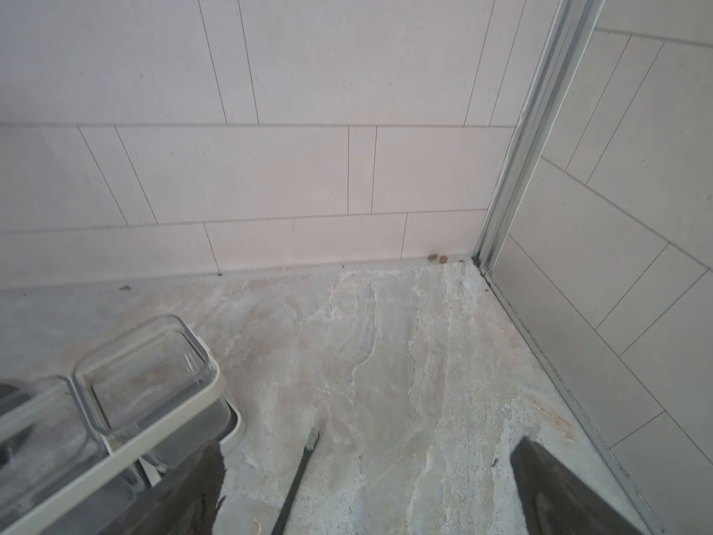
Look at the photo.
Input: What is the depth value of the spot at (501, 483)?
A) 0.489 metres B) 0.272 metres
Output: B
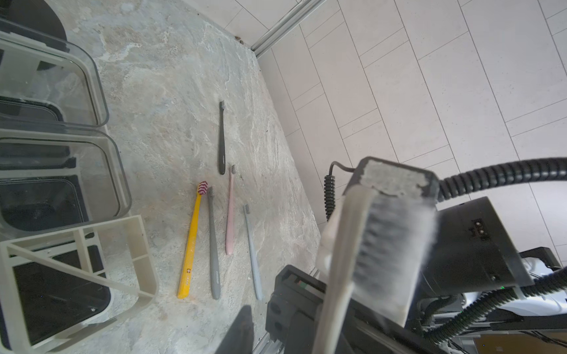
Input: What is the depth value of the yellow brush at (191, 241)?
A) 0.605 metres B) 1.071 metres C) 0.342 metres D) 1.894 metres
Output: C
